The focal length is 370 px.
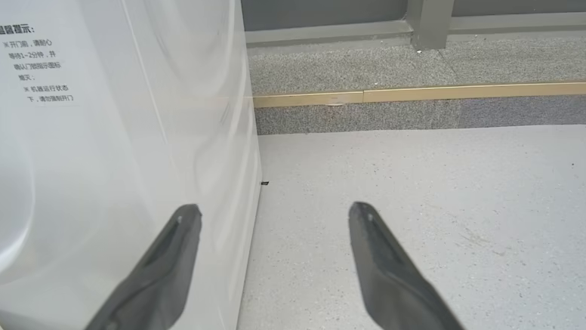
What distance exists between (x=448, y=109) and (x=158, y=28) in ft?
2.667

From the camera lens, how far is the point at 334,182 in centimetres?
82.0

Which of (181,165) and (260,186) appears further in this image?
(260,186)

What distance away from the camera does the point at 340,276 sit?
24.54 inches

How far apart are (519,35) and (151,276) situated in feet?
4.277

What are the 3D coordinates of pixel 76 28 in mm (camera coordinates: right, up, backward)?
(-117, 74, -194)

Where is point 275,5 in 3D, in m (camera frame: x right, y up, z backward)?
(-0.053, 0.469, -1.089)

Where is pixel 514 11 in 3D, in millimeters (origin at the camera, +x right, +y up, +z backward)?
(634, 439, -1077)

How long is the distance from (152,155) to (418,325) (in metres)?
0.240

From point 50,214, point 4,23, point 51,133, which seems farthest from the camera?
point 50,214

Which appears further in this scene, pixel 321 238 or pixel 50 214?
pixel 321 238

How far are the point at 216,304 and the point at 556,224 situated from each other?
62.2cm

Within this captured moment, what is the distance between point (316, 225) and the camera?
0.720 metres

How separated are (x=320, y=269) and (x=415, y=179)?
31.5 centimetres

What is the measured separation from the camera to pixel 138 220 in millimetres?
281

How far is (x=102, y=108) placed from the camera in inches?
8.77

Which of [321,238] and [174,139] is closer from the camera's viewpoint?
[174,139]

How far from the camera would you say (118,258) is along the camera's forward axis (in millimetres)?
310

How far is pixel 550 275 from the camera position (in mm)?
607

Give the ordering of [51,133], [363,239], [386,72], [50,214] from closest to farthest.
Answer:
[363,239] < [51,133] < [50,214] < [386,72]

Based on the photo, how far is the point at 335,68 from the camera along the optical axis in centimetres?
102.0

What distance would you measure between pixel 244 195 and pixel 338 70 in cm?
54.3

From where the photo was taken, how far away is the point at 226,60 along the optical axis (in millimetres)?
496
